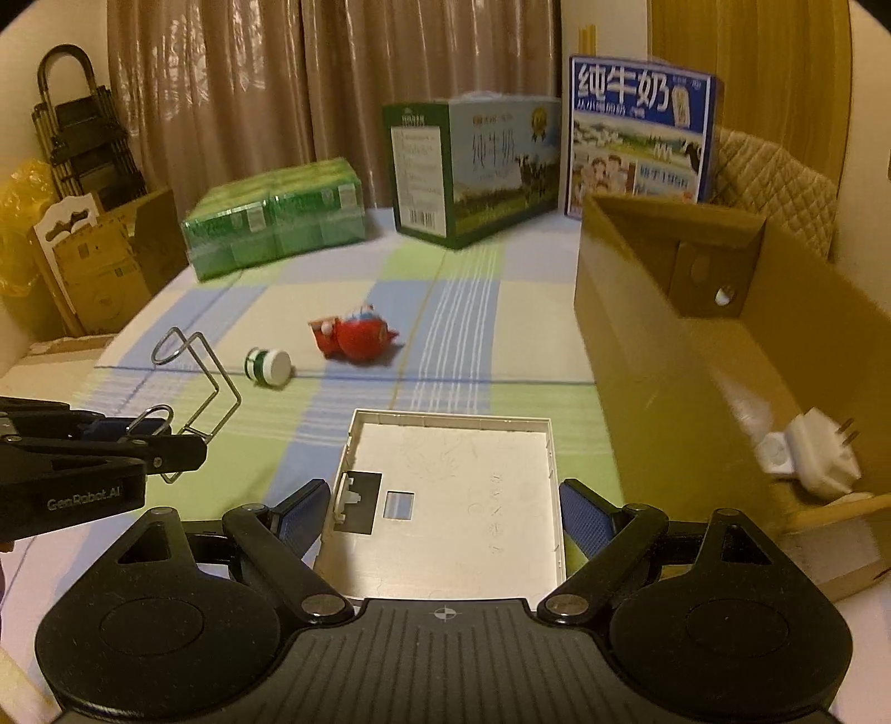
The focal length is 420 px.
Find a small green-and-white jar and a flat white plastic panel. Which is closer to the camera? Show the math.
Small green-and-white jar: at (268, 365), depth ≈ 33.4 cm
Flat white plastic panel: at (457, 490), depth ≈ 14.7 cm
Depths: 14.7 < 33.4
Closer to the camera: flat white plastic panel
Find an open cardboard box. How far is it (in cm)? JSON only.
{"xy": [669, 362], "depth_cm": 17.1}
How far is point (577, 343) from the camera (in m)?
0.372
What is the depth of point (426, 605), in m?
0.058
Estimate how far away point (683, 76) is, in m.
0.365
